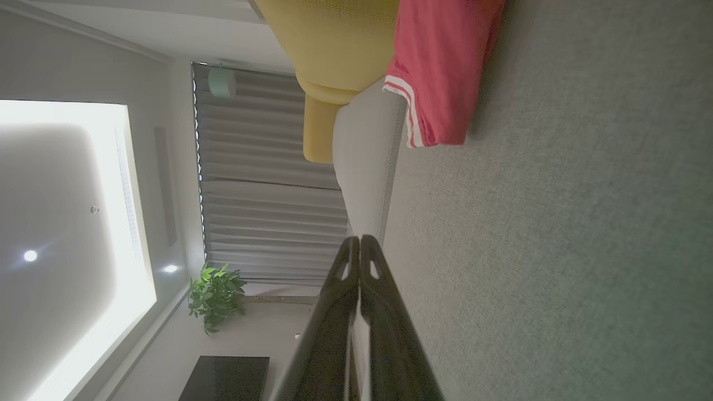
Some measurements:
farther of the garment seen at (439, 67) and pixel (530, 274) = the garment seen at (439, 67)
closest to lens, pixel (302, 313) or pixel (113, 194) = pixel (113, 194)
pixel (257, 320) depth estimate = 3.55 meters
pixel (191, 214) depth = 3.80 meters
pixel (221, 386) depth from viewpoint = 2.60 meters
sensor-to-pixel (467, 273) distance = 0.20 meters
line length pixel (221, 386) to the garment seen at (439, 67) = 3.24 meters
